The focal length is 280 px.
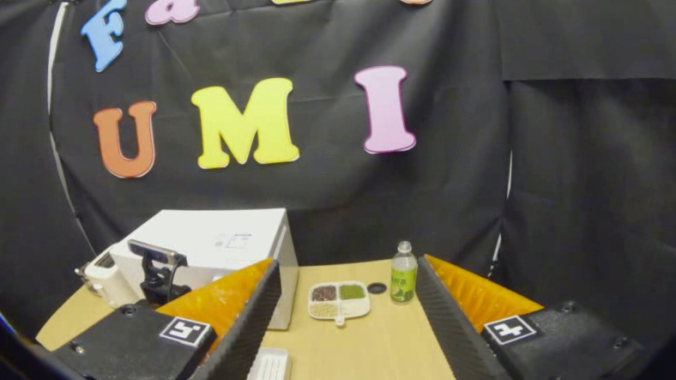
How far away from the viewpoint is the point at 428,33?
693mm

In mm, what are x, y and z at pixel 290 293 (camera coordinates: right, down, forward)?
(-125, 317, 681)

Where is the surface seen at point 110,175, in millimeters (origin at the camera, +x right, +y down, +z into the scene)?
(-871, -25, 786)

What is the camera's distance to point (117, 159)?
30.58 inches

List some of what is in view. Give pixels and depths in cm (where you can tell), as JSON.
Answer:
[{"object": "white ribbed tray", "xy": [268, 372]}, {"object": "microwave", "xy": [220, 239], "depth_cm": 59.5}, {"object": "green-labelled bottle", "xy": [402, 274], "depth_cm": 59.7}]

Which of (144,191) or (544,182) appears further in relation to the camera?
(144,191)

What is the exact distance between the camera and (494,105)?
78.3 cm

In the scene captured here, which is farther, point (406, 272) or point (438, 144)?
point (438, 144)

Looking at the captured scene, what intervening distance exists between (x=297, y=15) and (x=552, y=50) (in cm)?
80.7

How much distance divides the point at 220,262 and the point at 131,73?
2.737ft

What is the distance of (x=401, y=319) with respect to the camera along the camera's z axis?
60.6cm

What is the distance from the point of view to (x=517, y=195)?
2.758ft

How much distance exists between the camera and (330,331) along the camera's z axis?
1.936 ft

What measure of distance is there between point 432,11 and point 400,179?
2.127 feet

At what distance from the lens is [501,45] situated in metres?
0.691

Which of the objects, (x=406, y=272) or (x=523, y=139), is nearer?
(x=406, y=272)

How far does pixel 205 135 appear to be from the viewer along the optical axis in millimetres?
843

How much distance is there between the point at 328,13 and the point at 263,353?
1.081 meters
